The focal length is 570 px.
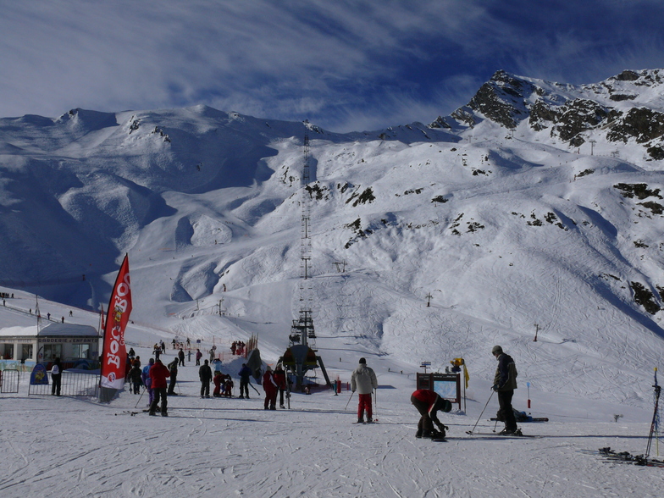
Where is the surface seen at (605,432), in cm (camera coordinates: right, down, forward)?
(582, 391, 1209)

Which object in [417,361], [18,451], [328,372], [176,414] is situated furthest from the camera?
[417,361]

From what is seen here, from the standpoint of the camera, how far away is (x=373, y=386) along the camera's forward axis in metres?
12.5

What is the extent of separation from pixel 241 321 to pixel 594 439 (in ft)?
166

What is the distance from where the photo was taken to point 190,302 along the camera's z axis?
79.7 meters

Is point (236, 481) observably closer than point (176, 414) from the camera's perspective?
Yes

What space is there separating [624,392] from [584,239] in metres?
35.8

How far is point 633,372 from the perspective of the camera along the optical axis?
47.2 metres

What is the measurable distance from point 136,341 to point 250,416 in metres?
36.2

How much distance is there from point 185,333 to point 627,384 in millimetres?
39963

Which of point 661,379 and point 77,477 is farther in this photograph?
point 661,379

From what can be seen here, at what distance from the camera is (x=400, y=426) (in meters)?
12.2

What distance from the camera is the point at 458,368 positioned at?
21.0 meters

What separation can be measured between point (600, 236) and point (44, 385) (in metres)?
72.3

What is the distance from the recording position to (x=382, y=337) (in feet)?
189

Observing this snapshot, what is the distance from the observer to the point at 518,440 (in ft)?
33.3

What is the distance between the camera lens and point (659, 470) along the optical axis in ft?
25.8

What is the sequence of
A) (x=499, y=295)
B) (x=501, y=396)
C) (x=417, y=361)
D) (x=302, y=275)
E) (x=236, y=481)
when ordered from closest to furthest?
(x=236, y=481) → (x=501, y=396) → (x=417, y=361) → (x=499, y=295) → (x=302, y=275)

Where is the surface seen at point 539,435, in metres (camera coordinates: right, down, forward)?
(4.02, 3.63, 11.02)

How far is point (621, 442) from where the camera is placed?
34.2ft

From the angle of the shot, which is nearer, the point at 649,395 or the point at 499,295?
the point at 649,395

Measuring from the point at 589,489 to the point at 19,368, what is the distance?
27.0 metres

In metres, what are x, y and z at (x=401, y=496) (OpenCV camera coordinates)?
(0.81, 2.90, 6.65)
